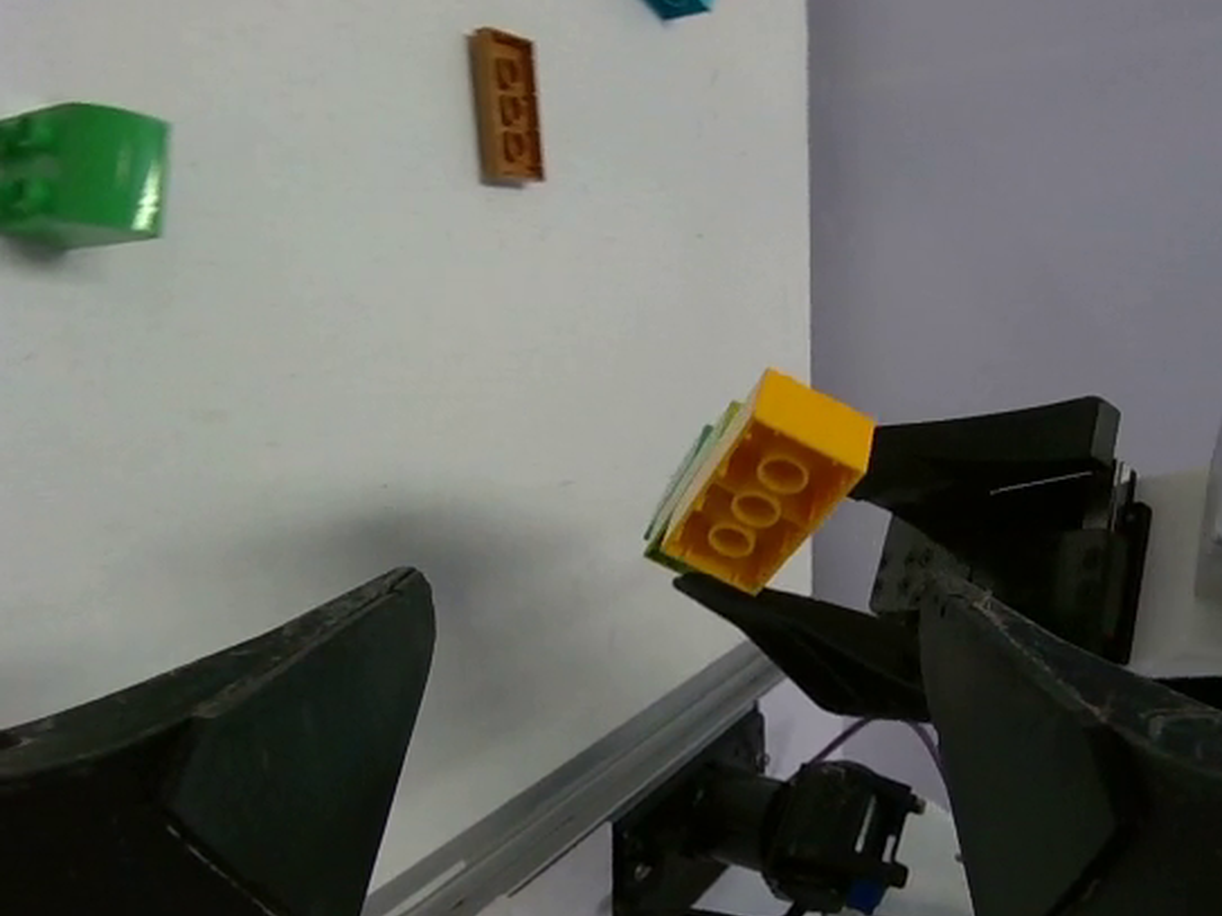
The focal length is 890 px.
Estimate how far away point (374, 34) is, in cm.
35.0
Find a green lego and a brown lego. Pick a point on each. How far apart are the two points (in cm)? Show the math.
Green lego: pixel (82, 167), depth ≈ 22.8 cm
Brown lego: pixel (502, 57), depth ≈ 39.8 cm
Difference across the image ≈ 13.3 cm
Depth difference = 39.8 - 22.8 = 17.0 cm
Total distance = √(difference across the image² + depth difference²) = √(13.3² + 17.0²) = 21.6 cm
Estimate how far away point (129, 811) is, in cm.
7.2
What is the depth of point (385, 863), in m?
0.384
